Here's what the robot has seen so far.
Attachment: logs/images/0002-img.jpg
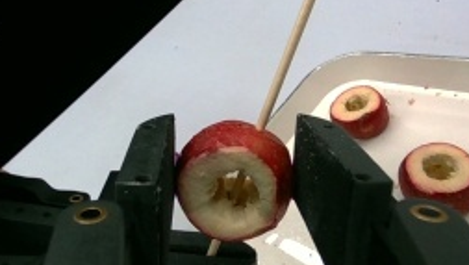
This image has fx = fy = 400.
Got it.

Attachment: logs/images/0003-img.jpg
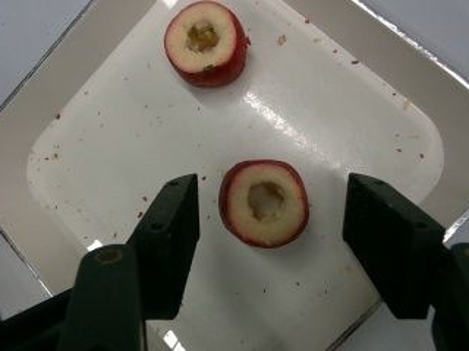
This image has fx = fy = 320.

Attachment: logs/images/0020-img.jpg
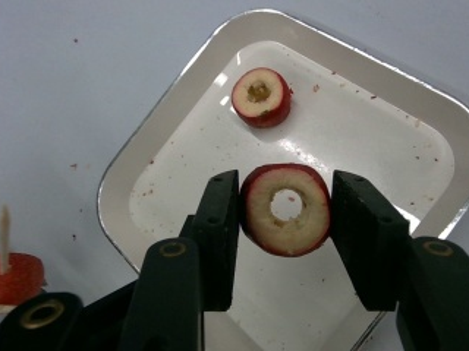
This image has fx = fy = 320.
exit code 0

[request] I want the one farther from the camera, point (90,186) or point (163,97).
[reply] point (90,186)
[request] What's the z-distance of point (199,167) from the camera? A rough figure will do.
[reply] approx. 180 millimeters
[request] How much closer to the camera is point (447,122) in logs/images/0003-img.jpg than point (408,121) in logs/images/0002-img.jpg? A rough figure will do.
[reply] 117 millimeters
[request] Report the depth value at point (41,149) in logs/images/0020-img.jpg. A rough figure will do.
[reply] approx. 234 millimeters
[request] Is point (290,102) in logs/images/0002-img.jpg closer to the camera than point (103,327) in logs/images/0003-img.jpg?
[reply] no
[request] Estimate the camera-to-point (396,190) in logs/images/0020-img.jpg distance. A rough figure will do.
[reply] approx. 140 millimeters
